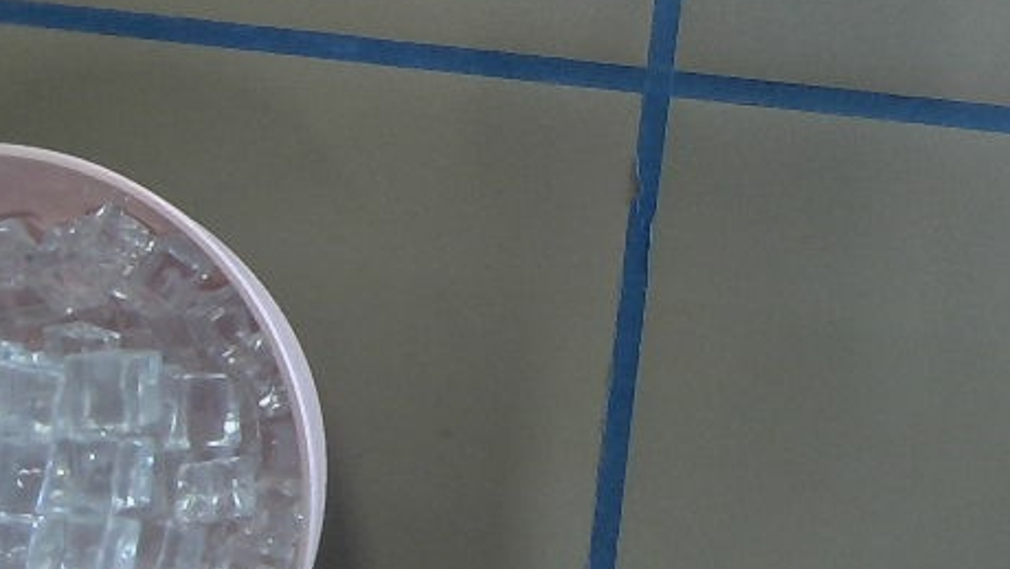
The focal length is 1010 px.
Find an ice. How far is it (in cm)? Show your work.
Position in the image: (218, 488)
Endpoints: (176, 489), (255, 489)
Span in pixels = 255 - 176 = 79 px
Actual span ≈ 2.5 cm
Distance = focal length × actual span / span in pixels = 1010 × 2.5 / 79 = 32.0 cm
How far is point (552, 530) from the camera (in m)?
0.37
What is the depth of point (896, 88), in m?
0.38
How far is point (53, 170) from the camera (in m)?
0.30
